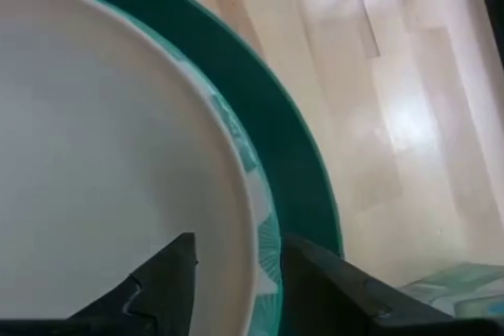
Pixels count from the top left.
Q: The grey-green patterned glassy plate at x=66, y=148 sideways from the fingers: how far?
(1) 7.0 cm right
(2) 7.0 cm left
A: (2) 7.0 cm left
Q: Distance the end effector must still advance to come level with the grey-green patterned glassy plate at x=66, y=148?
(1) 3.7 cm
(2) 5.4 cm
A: (1) 3.7 cm
